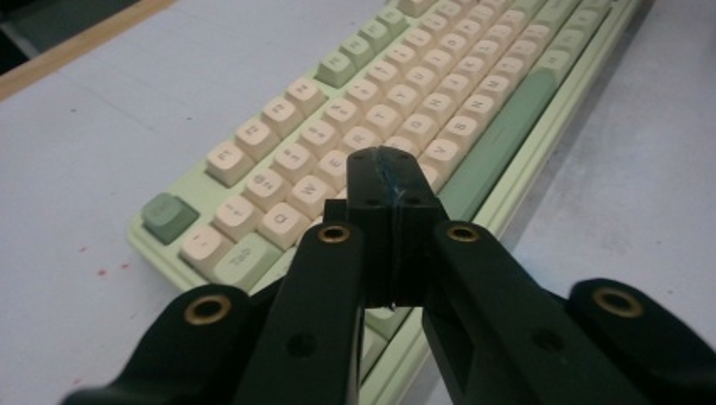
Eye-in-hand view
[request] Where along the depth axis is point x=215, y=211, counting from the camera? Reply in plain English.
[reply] 6.3 inches or so.
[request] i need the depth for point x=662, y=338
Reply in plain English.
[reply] The depth is 2.1 inches.
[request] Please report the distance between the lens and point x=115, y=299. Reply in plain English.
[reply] 7.1 inches from the camera.
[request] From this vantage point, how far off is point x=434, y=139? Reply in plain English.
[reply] 7.2 inches or so.
